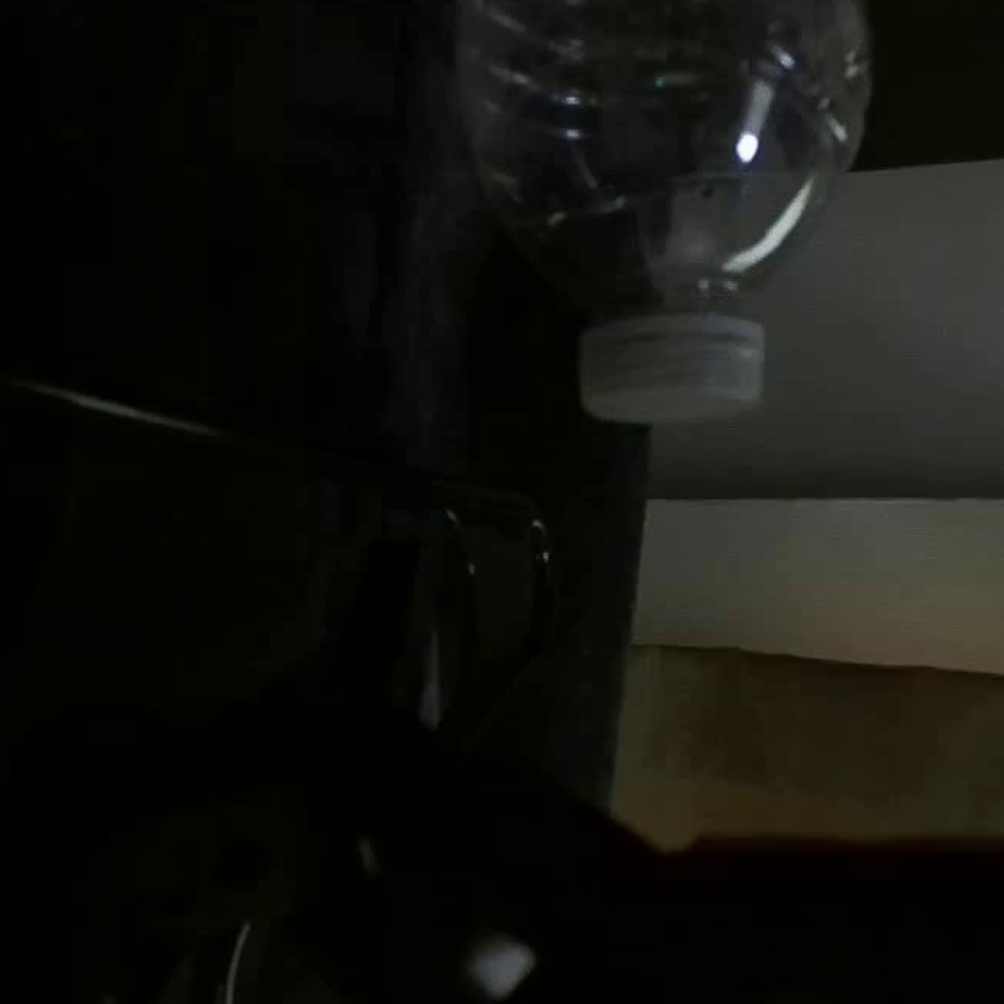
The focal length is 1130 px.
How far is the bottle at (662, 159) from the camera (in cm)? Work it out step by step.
Actual span ≈ 5.7 cm
Opposite edges: (470, 159), (854, 159)
Span in the image = 854 - 470 = 384 px
Distance = focal length * actual span / span in the image = 1130 * 5.7 / 384 = 16.8 cm
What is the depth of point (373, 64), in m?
0.252
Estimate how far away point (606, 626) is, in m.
0.343
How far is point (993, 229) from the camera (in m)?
0.770
